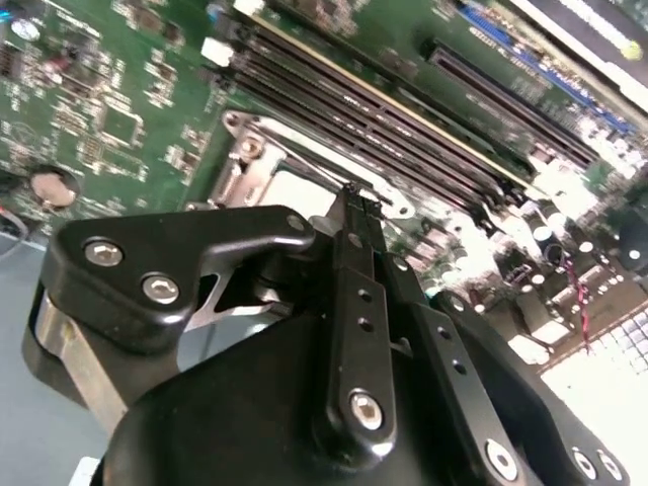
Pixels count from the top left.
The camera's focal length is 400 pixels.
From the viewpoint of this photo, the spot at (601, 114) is 0.17 metres away.
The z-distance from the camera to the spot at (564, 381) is 0.21 metres.
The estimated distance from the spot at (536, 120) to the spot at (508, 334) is 0.12 metres.
